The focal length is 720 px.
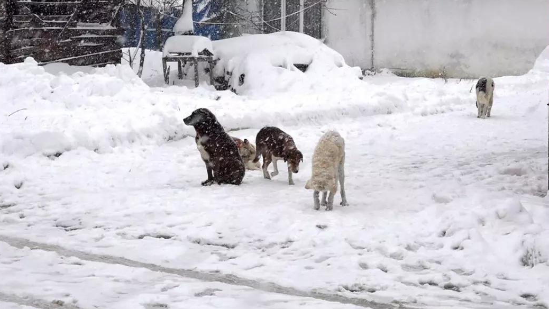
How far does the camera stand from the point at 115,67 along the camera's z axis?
635 inches

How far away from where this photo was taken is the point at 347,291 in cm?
539

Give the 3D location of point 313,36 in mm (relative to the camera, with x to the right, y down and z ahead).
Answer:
(1475, -4423, 26917)

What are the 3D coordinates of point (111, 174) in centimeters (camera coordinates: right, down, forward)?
(-226, 28, 1001)

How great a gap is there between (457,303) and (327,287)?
3.19 ft

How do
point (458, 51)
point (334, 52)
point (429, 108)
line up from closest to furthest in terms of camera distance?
1. point (429, 108)
2. point (334, 52)
3. point (458, 51)

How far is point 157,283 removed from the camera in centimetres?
556

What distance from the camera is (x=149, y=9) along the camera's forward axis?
27.0 meters

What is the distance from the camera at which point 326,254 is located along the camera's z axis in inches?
250

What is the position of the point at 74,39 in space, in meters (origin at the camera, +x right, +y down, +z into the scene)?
(-4.94, -2.83, 17.89)

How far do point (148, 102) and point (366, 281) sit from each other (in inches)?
364

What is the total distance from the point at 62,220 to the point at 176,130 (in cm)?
553

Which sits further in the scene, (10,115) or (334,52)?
(334,52)

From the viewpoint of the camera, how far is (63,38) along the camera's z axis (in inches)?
694

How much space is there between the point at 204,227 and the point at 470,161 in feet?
17.2

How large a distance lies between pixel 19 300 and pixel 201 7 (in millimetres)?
23087

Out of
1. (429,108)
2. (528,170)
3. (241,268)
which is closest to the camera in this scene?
(241,268)

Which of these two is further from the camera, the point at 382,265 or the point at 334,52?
the point at 334,52

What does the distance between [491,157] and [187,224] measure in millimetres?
5729

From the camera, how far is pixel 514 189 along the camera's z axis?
28.5ft

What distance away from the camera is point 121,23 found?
29.8 m

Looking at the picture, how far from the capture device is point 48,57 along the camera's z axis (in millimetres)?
17345

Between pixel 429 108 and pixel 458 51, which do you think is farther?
pixel 458 51
